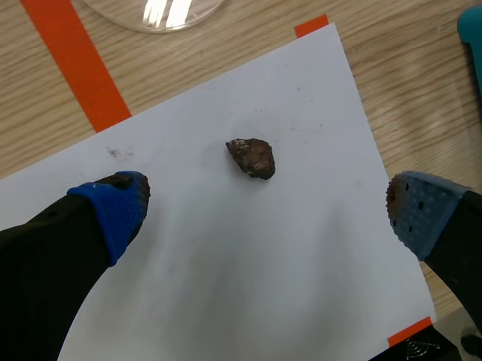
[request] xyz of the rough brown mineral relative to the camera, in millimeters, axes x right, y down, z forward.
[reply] (4, -15, 145)
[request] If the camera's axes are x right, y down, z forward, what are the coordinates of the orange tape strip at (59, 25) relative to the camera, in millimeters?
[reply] (-87, -76, 139)
